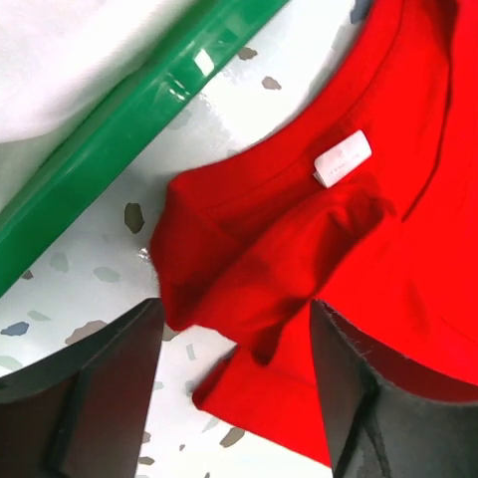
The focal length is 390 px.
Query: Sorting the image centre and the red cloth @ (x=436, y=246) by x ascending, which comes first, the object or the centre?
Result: the centre
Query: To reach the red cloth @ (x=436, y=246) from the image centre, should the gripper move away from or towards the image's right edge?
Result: towards
